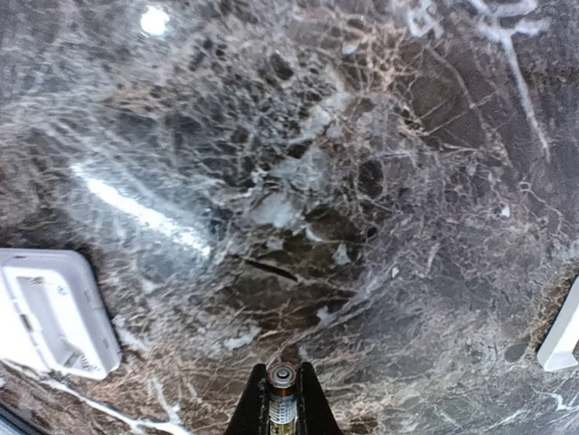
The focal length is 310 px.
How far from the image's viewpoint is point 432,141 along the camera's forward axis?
8.0cm

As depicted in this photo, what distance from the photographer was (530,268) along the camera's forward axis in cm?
9.5

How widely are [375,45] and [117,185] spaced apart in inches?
3.36

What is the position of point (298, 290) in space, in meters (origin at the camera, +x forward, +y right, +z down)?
(0.097, 0.005, 0.023)

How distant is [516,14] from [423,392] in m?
0.15

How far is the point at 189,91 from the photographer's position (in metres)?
0.08

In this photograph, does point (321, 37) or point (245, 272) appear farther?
point (245, 272)

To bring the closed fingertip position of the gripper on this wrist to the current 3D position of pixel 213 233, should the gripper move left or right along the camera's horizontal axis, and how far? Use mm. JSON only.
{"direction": "left", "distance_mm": 21}

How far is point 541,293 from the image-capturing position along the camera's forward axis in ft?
0.33

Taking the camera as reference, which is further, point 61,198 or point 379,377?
point 379,377

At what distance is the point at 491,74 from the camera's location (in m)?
0.07

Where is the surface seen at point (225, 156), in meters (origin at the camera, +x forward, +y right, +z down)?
(0.083, -0.015, -0.017)

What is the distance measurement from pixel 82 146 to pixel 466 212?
4.86 inches

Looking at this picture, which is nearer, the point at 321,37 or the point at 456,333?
the point at 321,37

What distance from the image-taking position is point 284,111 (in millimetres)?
79

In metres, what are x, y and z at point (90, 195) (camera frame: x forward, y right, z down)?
(0.087, -0.062, -0.007)

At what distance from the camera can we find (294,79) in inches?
2.98

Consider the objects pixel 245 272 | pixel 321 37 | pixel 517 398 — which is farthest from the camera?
pixel 517 398

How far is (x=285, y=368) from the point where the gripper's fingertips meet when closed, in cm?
0.8

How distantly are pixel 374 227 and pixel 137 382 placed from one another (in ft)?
0.40

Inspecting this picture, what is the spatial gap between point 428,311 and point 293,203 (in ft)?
0.21

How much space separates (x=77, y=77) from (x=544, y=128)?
0.502ft

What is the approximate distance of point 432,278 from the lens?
3.77 inches

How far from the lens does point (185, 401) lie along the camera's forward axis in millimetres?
120

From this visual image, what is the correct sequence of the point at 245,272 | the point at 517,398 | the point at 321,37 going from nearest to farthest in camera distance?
1. the point at 321,37
2. the point at 245,272
3. the point at 517,398

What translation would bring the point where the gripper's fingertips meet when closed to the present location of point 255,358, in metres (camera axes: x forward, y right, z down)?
(0.015, -0.010, 0.001)

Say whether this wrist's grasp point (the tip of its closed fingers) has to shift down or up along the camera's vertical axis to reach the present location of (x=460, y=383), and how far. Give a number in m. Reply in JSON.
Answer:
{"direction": "down", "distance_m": 0.027}
